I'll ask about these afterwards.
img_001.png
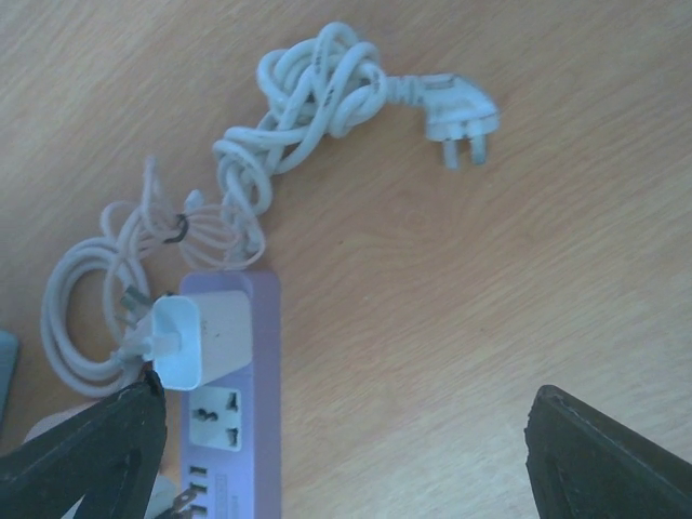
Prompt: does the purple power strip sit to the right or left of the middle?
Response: left

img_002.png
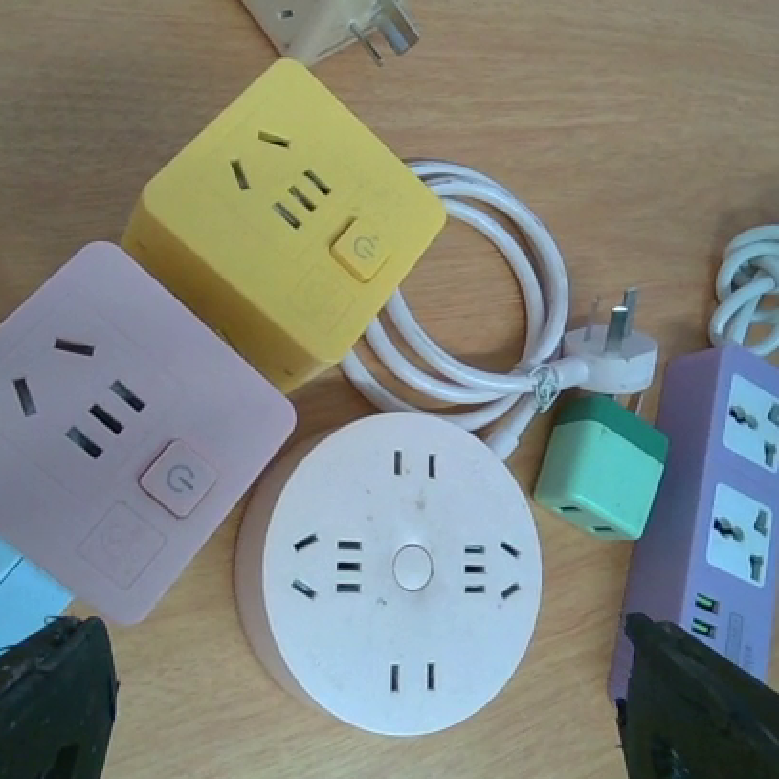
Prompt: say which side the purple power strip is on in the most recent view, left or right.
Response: right

